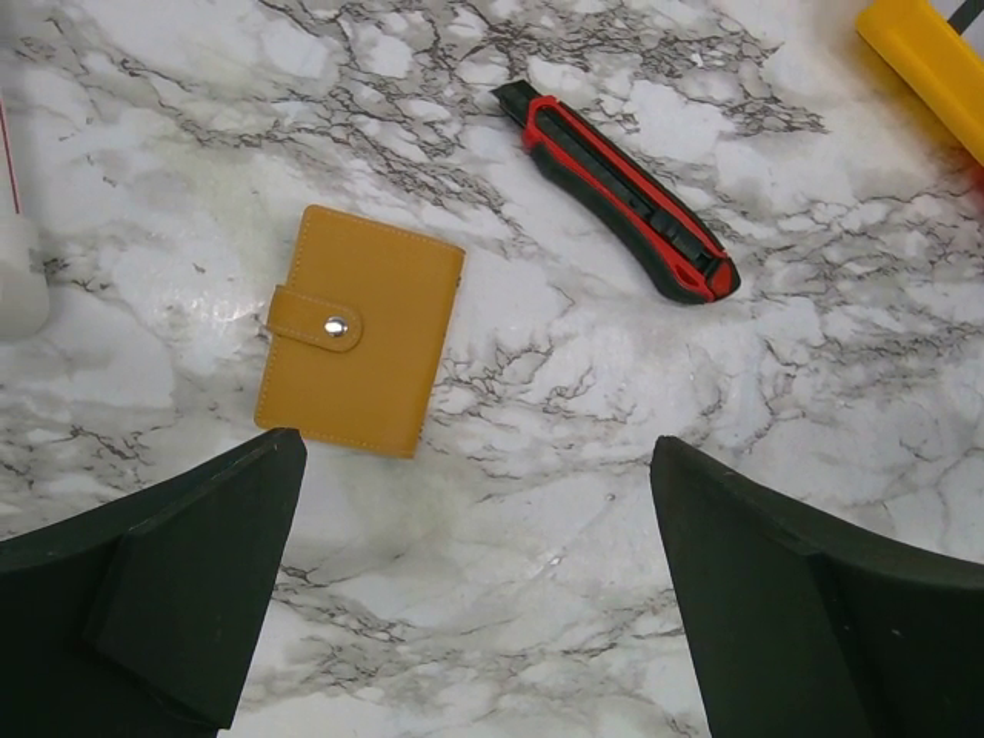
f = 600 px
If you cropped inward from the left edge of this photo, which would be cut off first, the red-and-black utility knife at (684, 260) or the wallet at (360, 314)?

the wallet

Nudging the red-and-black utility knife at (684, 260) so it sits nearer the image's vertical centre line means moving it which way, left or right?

left

